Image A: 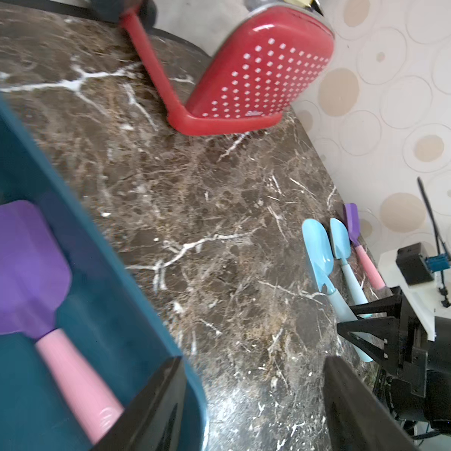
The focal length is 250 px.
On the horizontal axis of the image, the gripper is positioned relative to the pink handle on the right.
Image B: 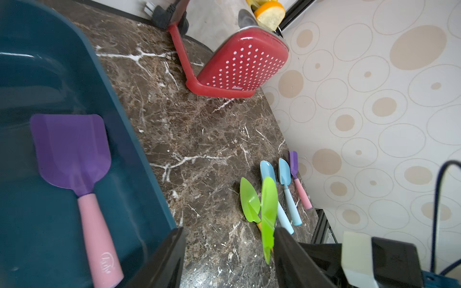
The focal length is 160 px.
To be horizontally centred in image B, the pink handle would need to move right.
